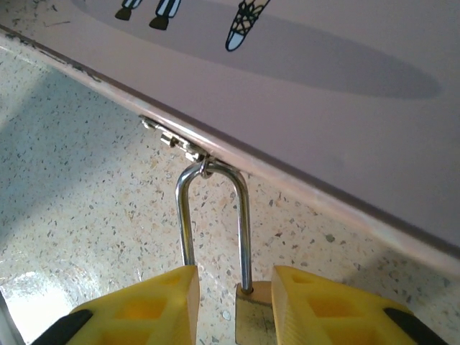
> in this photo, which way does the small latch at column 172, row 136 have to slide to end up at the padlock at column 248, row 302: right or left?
Right.
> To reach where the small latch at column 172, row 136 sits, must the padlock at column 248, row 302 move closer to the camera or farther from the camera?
Closer.
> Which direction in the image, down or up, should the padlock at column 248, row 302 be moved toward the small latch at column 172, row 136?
Up.
